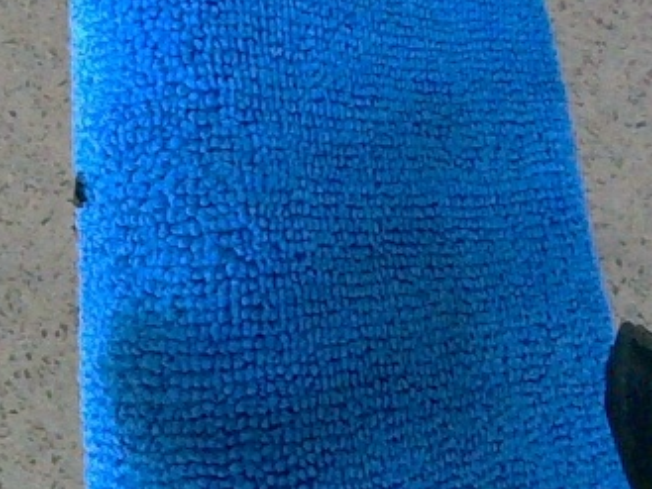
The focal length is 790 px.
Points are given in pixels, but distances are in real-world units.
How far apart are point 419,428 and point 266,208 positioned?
0.132 feet

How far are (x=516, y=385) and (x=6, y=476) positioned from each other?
186 millimetres

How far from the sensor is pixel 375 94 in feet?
0.43

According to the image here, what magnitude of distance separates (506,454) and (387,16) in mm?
75

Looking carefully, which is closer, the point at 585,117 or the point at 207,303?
the point at 207,303

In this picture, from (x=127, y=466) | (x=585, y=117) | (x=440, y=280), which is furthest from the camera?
(x=585, y=117)

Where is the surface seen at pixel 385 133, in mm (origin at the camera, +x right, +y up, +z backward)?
(9, 18, -132)

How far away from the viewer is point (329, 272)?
0.12m

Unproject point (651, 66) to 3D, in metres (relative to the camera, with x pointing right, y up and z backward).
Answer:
(0.118, 0.066, -0.305)

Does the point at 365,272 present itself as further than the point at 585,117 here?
No

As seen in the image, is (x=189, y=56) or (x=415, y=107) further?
(x=415, y=107)

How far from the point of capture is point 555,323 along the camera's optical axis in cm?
14.4

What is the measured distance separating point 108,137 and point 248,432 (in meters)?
0.05

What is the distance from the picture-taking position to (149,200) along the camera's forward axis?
110mm

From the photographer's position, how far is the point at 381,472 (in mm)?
117

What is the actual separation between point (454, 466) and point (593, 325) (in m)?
0.04

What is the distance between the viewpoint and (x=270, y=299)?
0.11m

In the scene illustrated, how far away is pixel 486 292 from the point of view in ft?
0.45

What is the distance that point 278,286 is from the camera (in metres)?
0.11

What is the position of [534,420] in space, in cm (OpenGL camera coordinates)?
(3.3, -2.8, -13.6)

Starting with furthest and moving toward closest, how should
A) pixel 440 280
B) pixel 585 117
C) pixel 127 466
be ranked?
pixel 585 117 → pixel 440 280 → pixel 127 466

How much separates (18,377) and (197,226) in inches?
6.99

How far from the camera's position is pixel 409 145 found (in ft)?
0.44
